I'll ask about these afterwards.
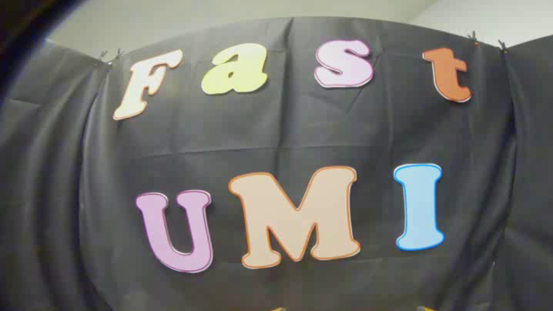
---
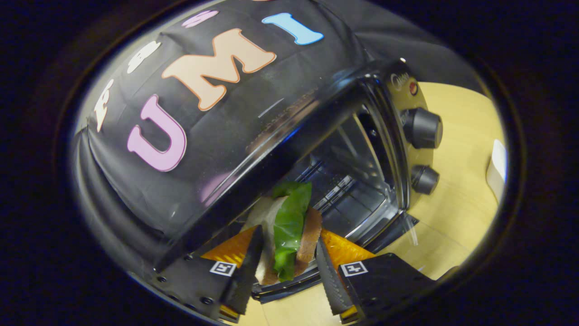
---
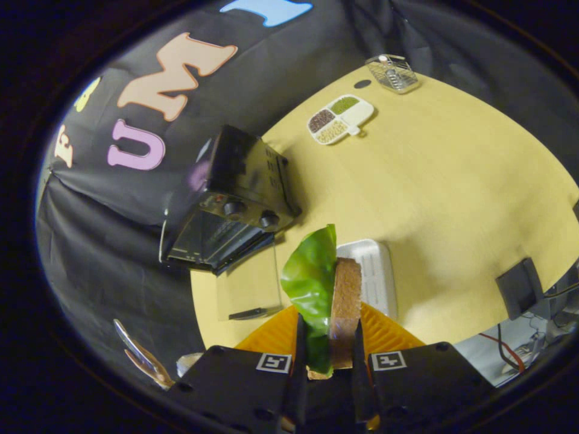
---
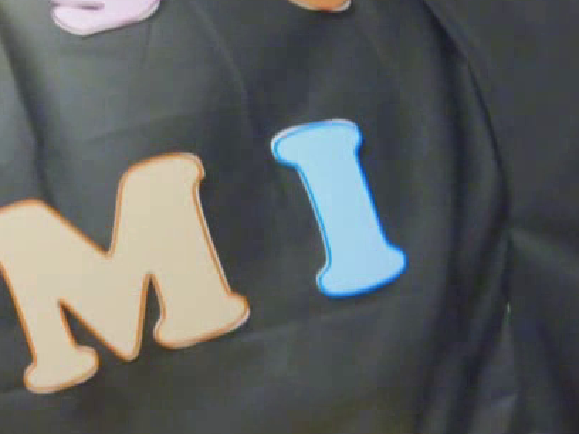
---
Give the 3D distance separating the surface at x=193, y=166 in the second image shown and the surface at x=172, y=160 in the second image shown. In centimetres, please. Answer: 10.3 centimeters
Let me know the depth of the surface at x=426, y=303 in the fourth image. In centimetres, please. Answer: 80.7 centimeters
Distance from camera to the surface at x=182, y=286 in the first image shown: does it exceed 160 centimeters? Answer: no
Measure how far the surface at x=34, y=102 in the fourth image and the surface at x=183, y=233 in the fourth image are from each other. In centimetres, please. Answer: 32.7 centimeters
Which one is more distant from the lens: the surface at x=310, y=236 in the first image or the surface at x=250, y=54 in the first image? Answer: the surface at x=250, y=54 in the first image
